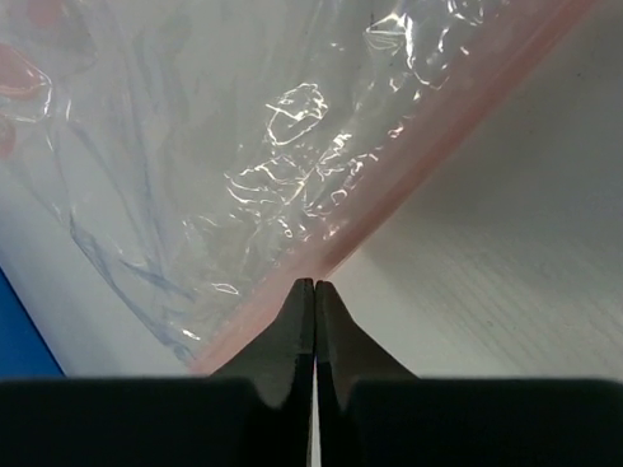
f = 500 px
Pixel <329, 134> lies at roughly 15.9 centimetres from the camera.
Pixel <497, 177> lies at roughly 12.9 centimetres from the camera.
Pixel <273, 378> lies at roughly 7.9 centimetres from the camera.
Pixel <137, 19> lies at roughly 20.2 centimetres from the camera.
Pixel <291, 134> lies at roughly 17.0 centimetres from the camera.
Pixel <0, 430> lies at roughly 3.3 centimetres from the camera.
